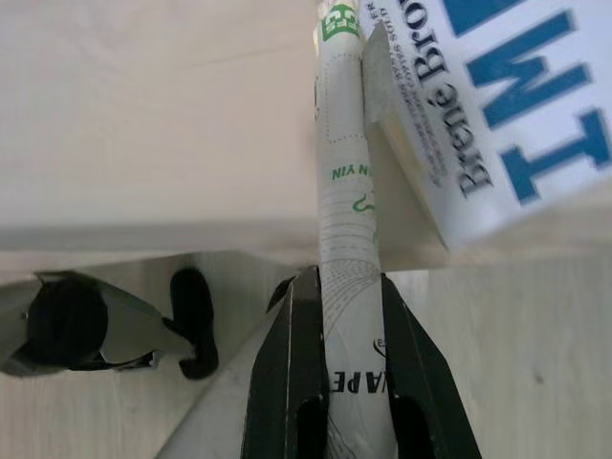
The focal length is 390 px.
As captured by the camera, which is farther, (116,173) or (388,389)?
(116,173)

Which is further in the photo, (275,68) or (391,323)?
(275,68)

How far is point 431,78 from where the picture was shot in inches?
7.41

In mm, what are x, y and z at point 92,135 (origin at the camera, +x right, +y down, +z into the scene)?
(-145, -60, 259)

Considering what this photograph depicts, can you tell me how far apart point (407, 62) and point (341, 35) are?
0.086m

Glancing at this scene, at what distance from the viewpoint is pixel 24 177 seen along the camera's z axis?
0.273 m

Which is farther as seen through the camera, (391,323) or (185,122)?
(185,122)

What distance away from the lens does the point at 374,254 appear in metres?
0.080

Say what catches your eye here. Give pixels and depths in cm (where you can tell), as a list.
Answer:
- white book [496,115]
- flat white carton [345,239]: 8.0 cm

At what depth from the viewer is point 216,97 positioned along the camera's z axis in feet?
0.796

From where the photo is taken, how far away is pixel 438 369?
68 mm

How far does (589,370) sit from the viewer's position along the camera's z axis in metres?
0.630

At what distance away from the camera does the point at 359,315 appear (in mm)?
71

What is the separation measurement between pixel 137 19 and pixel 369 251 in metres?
0.254

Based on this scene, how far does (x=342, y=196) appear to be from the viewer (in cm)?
8.6

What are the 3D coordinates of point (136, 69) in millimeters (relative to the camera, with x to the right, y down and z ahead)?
(-112, -102, 252)

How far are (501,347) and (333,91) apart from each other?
677mm

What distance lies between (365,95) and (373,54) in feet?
0.046
